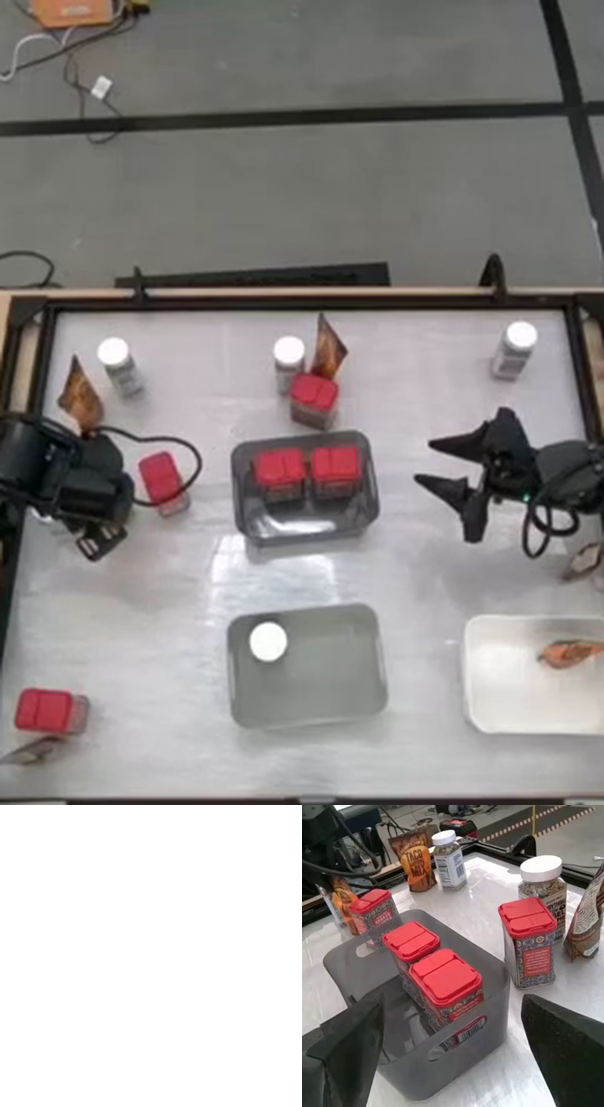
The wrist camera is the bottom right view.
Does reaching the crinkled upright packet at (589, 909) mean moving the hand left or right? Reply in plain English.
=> To line up with the crinkled upright packet at (589, 909), the gripper must shift right.
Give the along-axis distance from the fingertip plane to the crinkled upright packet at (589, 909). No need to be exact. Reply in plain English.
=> The forward offset of the crinkled upright packet at (589, 909) from the gripper's fingertips along the approach axis is 8in.
